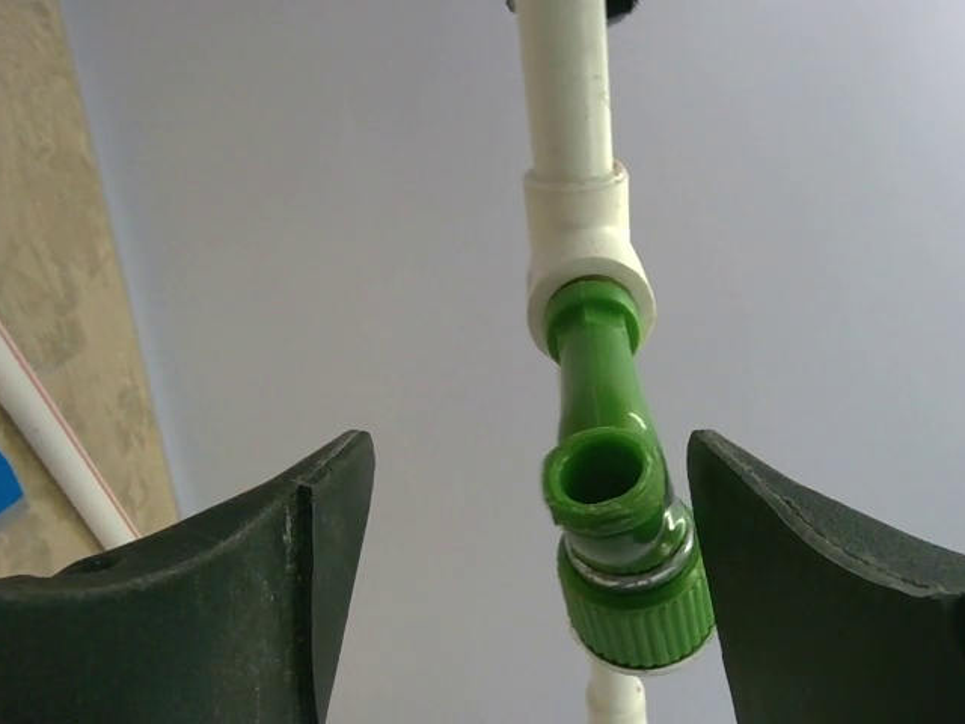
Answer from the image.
**Which statement about distance from the camera is true: the white plastic tee fitting is nearer or the bright green plastic tap is nearer?
A) the white plastic tee fitting is nearer
B) the bright green plastic tap is nearer**
B)

**If you moved straight from the lens to each object at the same pace, which trip, to the white plastic tee fitting or the bright green plastic tap, would be quicker?
A) the white plastic tee fitting
B) the bright green plastic tap**
B)

**If the photo were read like a map with north at the top, which of the white plastic tee fitting or the bright green plastic tap would be further north?
A) the white plastic tee fitting
B) the bright green plastic tap**
A)

**To drag a selection box from the center of the white plastic tee fitting to the center of the bright green plastic tap in top-origin pixel coordinates, would the y displacement be negative or positive?
A) negative
B) positive**
B)

